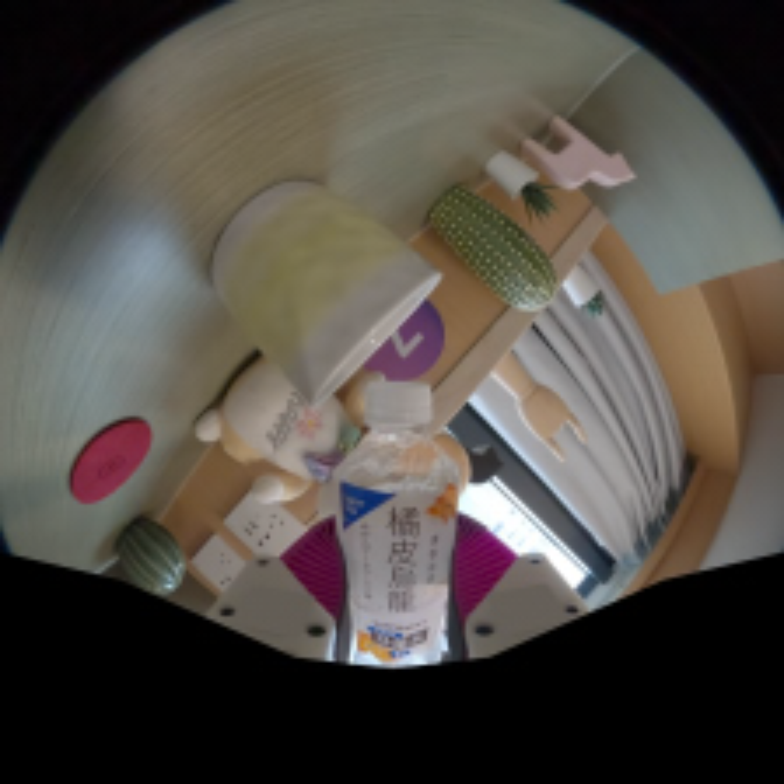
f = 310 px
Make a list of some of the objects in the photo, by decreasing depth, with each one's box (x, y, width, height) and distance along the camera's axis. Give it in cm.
- white curtain: [469, 252, 217, 312]; 80.5 cm
- wooden hand: [494, 354, 94, 108]; 50.1 cm
- purple round disc: [364, 301, 80, 81]; 37.8 cm
- white power outlet: [224, 494, 84, 62]; 34.9 cm
- white power outlet: [192, 536, 53, 56]; 34.2 cm
- green striped ball: [427, 186, 129, 126]; 30.7 cm
- teddy bear: [196, 357, 273, 147]; 24.8 cm
- white cup: [214, 182, 227, 224]; 10.4 cm

